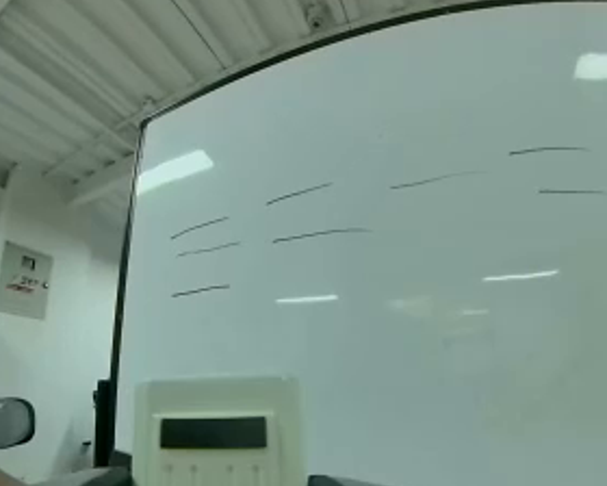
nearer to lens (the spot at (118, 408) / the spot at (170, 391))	the spot at (170, 391)
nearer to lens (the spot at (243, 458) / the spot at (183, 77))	the spot at (243, 458)
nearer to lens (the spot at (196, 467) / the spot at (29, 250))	the spot at (196, 467)
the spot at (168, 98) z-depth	194.0 centimeters
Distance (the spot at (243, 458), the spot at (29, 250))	301.7 centimeters
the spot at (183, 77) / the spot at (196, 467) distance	214.1 centimeters
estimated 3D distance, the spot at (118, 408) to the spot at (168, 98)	200.2 centimeters
